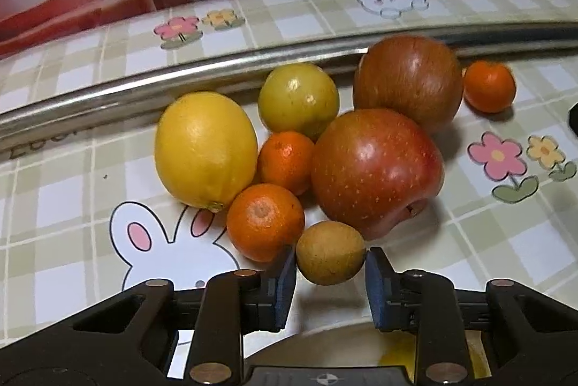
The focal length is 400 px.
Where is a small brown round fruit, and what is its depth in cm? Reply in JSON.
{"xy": [331, 252], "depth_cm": 13.6}
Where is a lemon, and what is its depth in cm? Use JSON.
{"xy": [205, 151], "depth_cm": 19.2}
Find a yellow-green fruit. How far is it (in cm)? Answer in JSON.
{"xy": [299, 101], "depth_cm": 22.6}
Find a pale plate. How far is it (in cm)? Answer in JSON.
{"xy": [336, 344], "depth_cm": 15.2}
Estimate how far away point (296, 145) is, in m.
0.209
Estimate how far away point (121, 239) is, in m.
0.201
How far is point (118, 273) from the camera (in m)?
0.189
